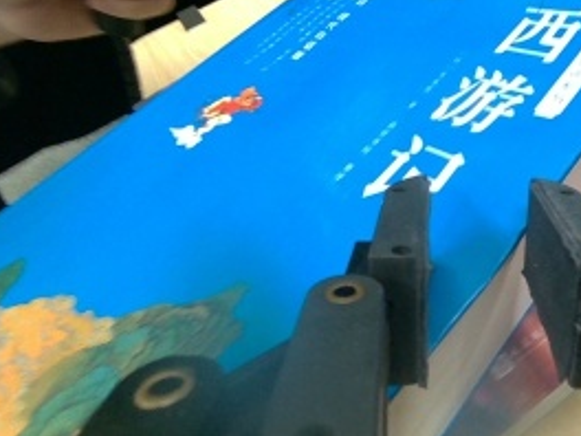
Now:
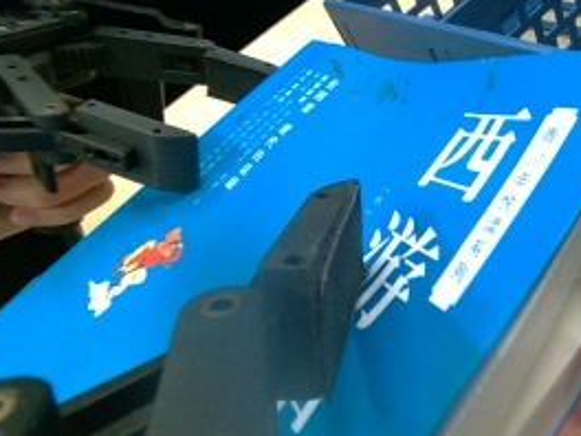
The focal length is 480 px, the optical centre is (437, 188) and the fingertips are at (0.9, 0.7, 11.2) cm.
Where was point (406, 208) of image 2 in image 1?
[488, 64]
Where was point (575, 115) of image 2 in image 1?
out of view
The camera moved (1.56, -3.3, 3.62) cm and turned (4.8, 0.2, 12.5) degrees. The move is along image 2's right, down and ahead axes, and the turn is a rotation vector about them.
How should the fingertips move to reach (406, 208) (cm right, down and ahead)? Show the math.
In image 1: (488, 64)
Lens distortion: small
Without the rotation = (488, 64) rotated by (-4.8, -0.2, -12.5) degrees = (462, 98)
Shift in y = 98 - 208 = -110 px
Pixels from centre = 98 - 188 = -90 px
Depth = (focal length · move down - pixels from centre · move ahead) / shift = (480 · (-3.3) - (-90) · 3.62) / (-110) = (-1584 - (-325.8)) / (-110) = -1258.2 / (-110) = 11.4 cm
Right of the camera = (x - centre x) · depth / focal length = (406 - 437) · 11.4 / 480 = -0.7 cm
Down from the camera = (y - centre y) · depth / focal length = (208 - 188) · 11.4 / 480 = 0.5 cm
Offset = (right, down, depth) - fingertips = (-0.7, 0.5, 11.4) - (0.9, 0.7, 11.2) = (-1.6, -0.2, 0.2) cm
Would closing now pinch that exact spot? yes
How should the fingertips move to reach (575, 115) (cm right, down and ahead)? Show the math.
In image 1: out of view, so can't triangulate
Depth ≈ 9.2 cm
Right of the camera = (x - centre x) · depth / focal length = (575 - 437) · 9.2 / 480 = 2.6 cm
Down from the camera = (y - centre y) · depth / focal length = (115 - 188) · 9.2 / 480 = -1.4 cm
Offset = (right, down, depth) - fingertips = (2.6, -1.4, 9.2) - (0.9, 0.7, 11.2) = (1.7, -2.1, -2.0) cm
Would closing now pinch that exact spot? no
